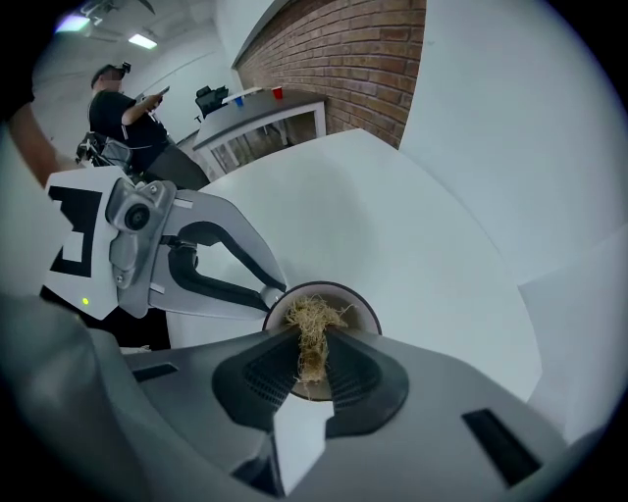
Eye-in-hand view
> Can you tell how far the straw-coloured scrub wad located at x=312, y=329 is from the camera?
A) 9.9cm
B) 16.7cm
A)
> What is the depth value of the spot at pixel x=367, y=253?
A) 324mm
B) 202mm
B)
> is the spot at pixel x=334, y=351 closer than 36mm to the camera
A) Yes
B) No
B)
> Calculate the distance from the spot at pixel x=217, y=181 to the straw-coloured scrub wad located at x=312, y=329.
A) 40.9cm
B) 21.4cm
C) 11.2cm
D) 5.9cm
A)
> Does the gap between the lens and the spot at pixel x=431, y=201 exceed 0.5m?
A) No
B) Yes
A)
